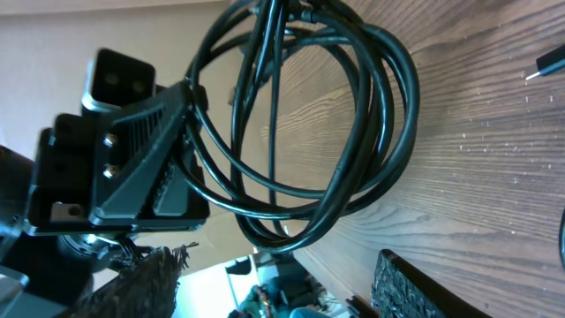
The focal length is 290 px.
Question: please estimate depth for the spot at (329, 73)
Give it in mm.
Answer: 405mm.

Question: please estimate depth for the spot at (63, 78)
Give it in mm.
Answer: 790mm.

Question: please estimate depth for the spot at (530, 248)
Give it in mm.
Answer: 205mm.

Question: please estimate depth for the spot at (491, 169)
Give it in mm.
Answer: 217mm.

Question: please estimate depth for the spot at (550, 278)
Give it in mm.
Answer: 198mm.

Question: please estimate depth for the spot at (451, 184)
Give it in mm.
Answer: 255mm.

